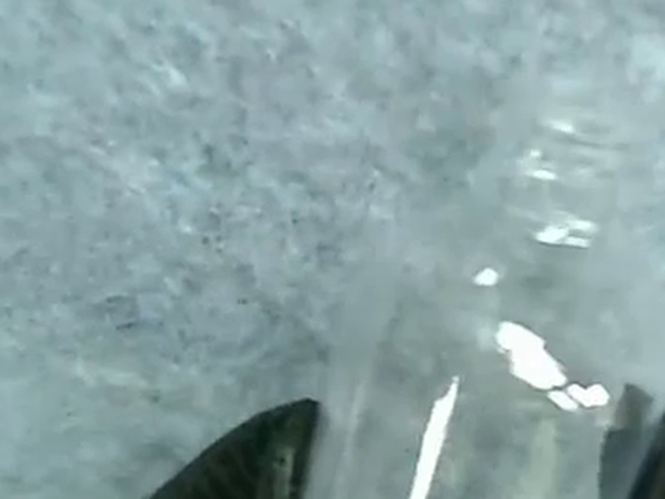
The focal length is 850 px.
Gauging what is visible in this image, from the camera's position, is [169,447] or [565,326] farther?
[169,447]

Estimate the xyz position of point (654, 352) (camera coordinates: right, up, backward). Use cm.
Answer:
(4.5, -1.4, -11.4)

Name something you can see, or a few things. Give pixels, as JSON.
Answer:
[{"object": "clear bottle", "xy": [512, 309]}]

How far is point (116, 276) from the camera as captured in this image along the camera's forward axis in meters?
0.125

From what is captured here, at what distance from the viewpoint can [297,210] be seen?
0.117 metres

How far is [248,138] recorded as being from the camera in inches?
4.51

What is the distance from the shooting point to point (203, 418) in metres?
0.133

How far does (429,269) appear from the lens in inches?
4.38

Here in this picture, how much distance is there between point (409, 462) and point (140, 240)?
0.158ft

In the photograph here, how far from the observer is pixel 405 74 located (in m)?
0.108

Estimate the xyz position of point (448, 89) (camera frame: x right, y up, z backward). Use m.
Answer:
(0.015, 0.020, -0.108)

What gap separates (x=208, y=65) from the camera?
11.1 centimetres

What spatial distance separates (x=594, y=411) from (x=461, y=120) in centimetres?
4.3

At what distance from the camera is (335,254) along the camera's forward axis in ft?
0.391

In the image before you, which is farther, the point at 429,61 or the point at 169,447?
the point at 169,447

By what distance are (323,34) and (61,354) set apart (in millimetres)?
62
